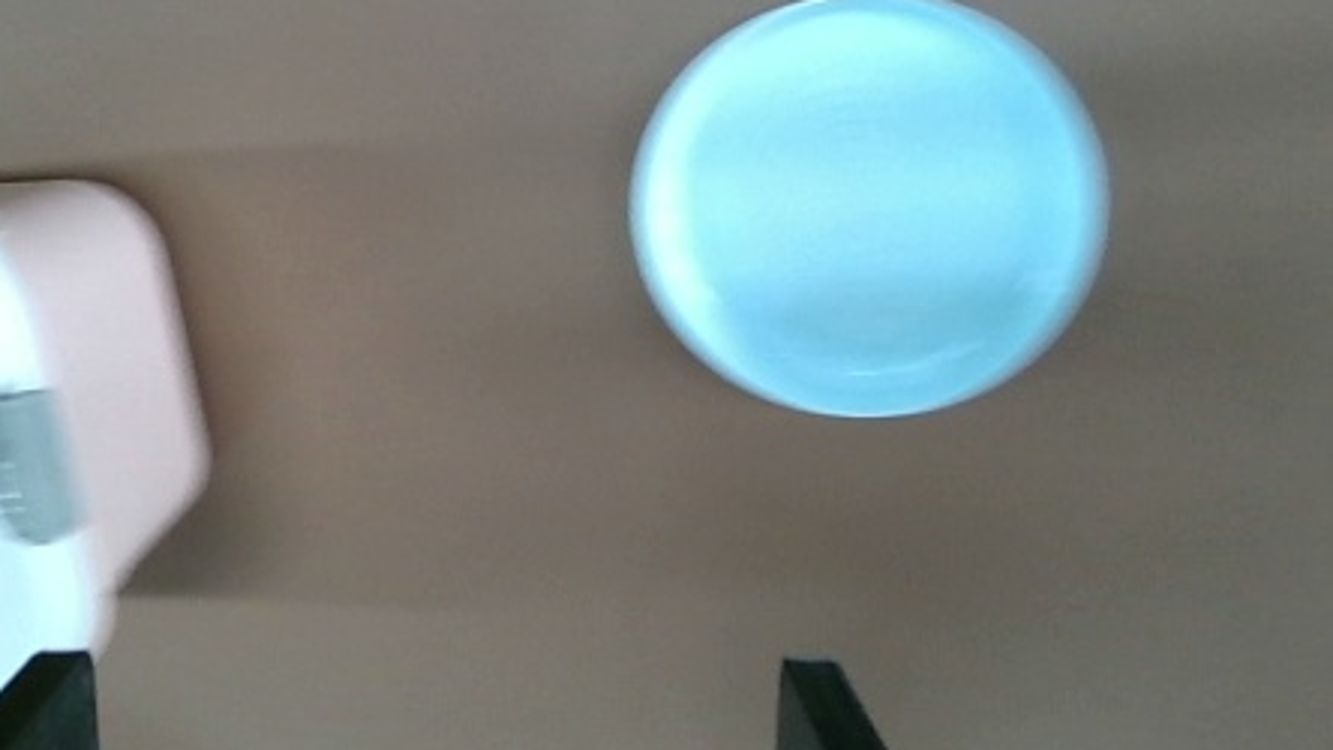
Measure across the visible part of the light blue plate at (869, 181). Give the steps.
Physical span ≈ 19.4 cm
Opposite edges: (631, 205), (1106, 205)
Span in the image = 1106 - 631 = 475 px
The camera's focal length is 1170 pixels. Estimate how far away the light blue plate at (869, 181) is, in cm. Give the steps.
Distance = focal length × physical span / span in the image = 1170 × 19.4 / 475 = 47.8 cm
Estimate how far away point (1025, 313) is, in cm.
48.6
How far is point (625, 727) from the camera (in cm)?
62.0
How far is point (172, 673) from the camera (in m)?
0.71
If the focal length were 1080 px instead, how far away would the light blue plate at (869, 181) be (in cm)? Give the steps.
Distance = focal length × physical span / span in the image = 1080 × 19.4 / 475 = 44.1 cm
